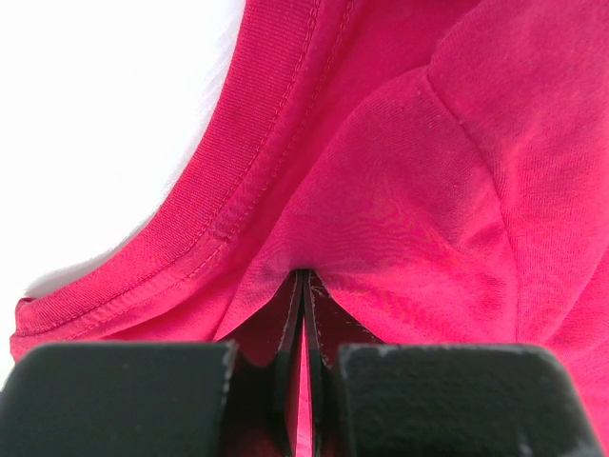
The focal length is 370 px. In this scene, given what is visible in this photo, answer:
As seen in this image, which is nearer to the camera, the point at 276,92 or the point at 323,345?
the point at 323,345

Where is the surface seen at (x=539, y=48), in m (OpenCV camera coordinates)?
(0.062, -0.050, 0.099)

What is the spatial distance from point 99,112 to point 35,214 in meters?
0.059

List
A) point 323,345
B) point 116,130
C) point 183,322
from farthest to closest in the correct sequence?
point 183,322 → point 116,130 → point 323,345

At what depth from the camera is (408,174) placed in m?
0.120

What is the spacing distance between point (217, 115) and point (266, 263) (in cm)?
5.4

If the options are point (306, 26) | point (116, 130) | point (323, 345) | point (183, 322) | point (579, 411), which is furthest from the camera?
point (183, 322)

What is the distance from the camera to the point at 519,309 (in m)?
0.143

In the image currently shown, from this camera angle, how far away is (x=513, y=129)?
0.355 ft

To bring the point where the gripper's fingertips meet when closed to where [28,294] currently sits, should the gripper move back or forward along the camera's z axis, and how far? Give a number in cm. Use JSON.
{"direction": "forward", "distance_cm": 2.9}

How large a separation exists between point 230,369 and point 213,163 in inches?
4.09

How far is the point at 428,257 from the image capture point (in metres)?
0.131

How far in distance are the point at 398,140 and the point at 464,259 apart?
0.050 metres

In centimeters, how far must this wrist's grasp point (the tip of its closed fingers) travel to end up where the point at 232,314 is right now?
3.2

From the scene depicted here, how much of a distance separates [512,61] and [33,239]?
0.623 feet

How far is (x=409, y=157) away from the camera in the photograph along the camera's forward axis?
11.7 cm

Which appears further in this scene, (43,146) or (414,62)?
(43,146)

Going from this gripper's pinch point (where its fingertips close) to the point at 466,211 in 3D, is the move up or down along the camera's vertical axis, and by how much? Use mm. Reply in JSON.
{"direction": "up", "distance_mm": 25}

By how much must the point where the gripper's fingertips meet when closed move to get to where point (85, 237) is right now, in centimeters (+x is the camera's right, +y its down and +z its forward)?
(-9.1, -1.6, 0.6)

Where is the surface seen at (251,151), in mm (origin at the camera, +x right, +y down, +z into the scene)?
(-18, -27, 123)

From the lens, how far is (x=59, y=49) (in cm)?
11.6

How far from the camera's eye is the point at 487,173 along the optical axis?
11.6cm

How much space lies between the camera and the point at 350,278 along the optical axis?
13.9 centimetres

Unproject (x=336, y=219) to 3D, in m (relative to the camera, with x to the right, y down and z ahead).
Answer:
(0.010, -0.005, 0.127)

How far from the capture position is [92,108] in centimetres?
12.5

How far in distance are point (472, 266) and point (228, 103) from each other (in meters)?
0.101
